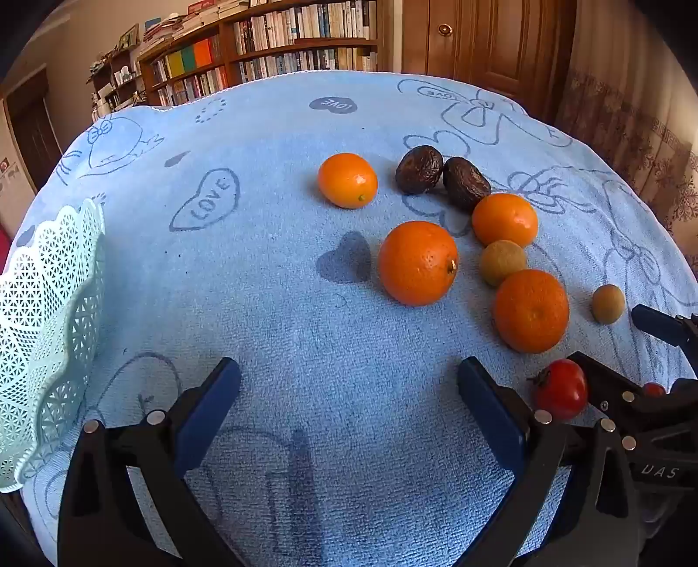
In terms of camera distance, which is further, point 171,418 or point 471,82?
point 471,82

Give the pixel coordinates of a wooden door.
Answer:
[479,39]

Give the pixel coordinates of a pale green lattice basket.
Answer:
(51, 327)

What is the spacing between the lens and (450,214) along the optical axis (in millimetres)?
168

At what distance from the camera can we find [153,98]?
1.177 meters

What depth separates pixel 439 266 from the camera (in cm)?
10.9

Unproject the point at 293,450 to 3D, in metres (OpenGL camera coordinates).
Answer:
(-0.020, -0.064, -0.089)

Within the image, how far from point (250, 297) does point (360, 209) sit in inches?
3.58

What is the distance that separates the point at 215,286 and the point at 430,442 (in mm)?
131

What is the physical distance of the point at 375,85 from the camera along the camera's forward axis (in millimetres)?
358

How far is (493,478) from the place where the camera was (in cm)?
7.5

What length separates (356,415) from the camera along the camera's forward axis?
0.098m

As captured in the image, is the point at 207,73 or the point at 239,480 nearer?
the point at 239,480

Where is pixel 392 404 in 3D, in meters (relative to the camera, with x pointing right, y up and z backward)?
(0.019, -0.048, -0.101)

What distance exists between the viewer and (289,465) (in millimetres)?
85

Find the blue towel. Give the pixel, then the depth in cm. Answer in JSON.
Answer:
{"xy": [283, 271], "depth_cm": 14.3}

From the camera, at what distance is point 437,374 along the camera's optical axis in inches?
4.24

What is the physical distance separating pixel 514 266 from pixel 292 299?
115 mm

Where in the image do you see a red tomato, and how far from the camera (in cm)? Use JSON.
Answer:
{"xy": [559, 388], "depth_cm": 7.9}
